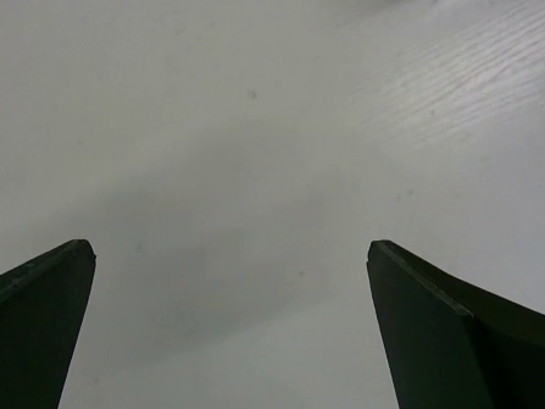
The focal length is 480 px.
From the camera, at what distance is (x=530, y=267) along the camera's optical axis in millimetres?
324

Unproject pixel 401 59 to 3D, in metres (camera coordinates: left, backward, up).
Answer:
(-0.084, -0.315, 0.095)

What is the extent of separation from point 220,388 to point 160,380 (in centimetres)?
4.8

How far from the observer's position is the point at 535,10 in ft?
0.99

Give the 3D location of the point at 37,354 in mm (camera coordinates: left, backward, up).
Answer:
(56, -109, -35)

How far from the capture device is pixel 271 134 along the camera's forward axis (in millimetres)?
333

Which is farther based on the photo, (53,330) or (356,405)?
(356,405)

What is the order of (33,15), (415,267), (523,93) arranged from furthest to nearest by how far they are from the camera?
(33,15) > (523,93) > (415,267)

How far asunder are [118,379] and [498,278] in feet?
0.96

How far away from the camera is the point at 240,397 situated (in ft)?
1.20

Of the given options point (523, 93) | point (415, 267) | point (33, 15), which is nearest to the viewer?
point (415, 267)

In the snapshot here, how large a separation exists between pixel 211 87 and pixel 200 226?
0.10m

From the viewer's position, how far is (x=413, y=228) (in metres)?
0.33

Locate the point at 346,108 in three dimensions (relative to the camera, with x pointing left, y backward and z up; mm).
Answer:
(-50, -324, 65)

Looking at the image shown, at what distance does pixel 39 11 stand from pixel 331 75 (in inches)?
8.68

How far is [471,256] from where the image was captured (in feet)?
1.08

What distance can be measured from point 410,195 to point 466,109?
6.6 centimetres

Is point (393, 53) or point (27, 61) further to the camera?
point (27, 61)

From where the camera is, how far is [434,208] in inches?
12.85

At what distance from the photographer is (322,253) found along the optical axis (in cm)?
34.1

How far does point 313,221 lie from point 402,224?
6.0cm

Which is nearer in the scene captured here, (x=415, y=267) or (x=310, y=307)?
(x=415, y=267)

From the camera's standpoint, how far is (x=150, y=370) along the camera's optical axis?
372 mm
